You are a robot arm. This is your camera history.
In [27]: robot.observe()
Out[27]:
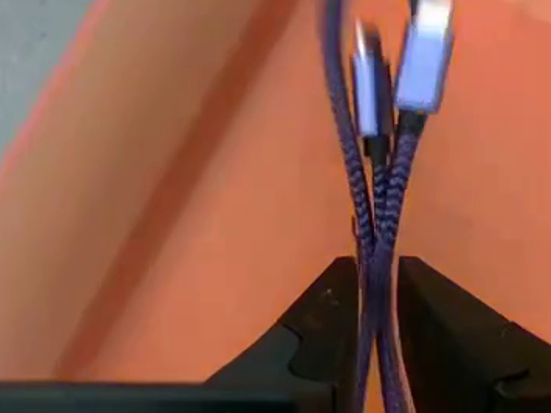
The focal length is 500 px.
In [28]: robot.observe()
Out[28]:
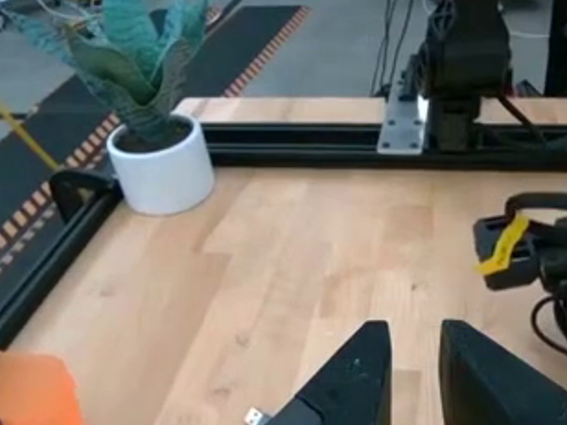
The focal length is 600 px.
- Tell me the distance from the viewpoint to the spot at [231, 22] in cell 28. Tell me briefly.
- Depth: 397.8 cm.
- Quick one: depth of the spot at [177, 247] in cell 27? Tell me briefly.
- About 14.3 cm from the camera.
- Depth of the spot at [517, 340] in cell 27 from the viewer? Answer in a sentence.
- It's roughly 6.5 cm from the lens.
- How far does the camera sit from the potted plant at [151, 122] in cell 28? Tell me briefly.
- 64.1 cm from the camera.
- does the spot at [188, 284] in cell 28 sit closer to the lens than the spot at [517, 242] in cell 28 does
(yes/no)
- no
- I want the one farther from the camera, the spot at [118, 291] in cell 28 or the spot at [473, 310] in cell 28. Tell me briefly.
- The spot at [118, 291] in cell 28, I'd say.
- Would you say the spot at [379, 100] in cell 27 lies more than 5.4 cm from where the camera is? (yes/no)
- yes
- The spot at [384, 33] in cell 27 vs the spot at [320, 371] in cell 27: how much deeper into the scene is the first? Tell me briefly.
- Around 7.6 cm, I think.
